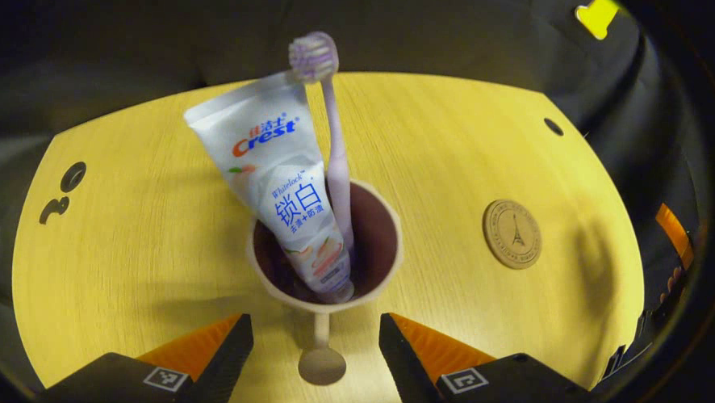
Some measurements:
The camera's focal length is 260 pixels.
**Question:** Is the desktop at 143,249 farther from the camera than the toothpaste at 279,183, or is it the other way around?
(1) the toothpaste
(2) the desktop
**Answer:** (2)

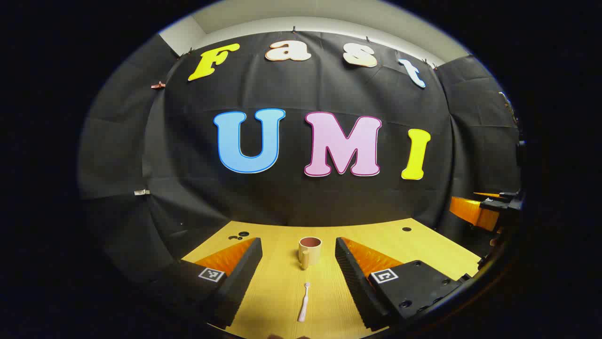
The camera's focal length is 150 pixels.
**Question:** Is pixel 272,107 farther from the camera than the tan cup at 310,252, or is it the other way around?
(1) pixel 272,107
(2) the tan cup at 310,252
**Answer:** (1)

